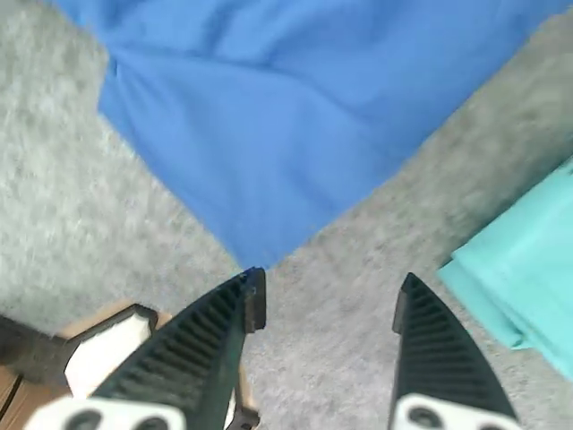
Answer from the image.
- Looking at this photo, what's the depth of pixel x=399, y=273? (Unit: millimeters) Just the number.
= 234
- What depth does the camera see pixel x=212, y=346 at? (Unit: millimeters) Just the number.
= 97
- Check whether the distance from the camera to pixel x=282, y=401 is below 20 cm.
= no
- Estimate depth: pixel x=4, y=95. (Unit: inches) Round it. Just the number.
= 8
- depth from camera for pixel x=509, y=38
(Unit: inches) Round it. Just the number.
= 7
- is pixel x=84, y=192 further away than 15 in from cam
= no
